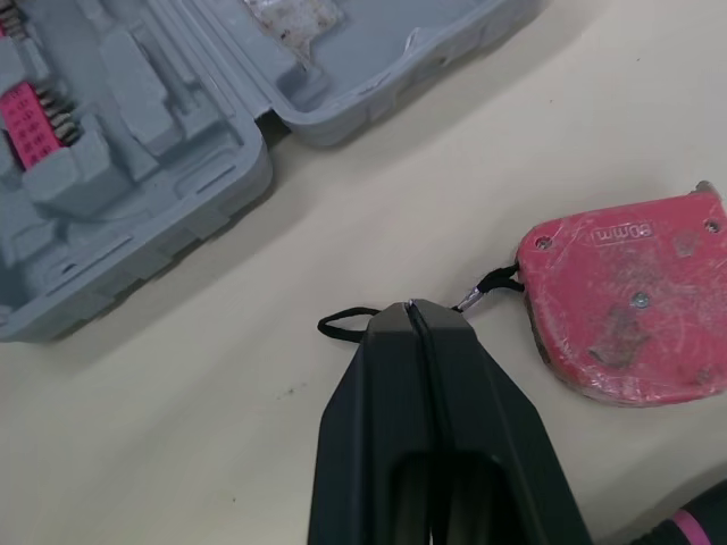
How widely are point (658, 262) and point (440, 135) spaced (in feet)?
0.300

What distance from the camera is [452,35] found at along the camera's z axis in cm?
15.5

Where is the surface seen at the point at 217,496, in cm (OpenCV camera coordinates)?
(-4.8, 7.3, 14.4)

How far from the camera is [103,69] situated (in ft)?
0.680

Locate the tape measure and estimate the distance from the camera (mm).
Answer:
(632, 298), 122 mm

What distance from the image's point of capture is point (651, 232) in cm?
12.6

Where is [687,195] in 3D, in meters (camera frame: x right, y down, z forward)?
(0.093, -0.022, 0.126)

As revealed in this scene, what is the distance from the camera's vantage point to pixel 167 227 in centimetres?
14.8

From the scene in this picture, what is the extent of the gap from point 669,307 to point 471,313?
5.6 cm

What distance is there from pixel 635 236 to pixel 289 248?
0.377ft

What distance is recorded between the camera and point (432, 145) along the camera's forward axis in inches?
6.97

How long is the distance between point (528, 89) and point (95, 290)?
179 millimetres

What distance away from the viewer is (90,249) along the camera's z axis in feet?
0.566

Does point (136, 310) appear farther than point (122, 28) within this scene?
No

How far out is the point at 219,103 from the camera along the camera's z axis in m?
0.170

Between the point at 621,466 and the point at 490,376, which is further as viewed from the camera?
the point at 621,466

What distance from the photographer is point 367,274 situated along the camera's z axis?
163 mm

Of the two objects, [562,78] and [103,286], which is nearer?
[103,286]
